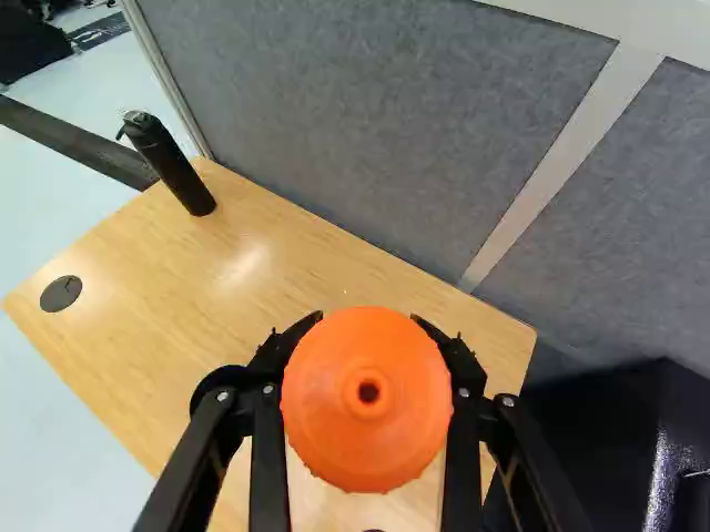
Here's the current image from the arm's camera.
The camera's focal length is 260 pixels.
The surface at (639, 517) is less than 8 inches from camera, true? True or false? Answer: False.
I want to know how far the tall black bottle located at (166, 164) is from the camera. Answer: Maybe 57 centimeters.
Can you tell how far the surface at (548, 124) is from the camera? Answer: Roughly 32 centimeters from the viewpoint.
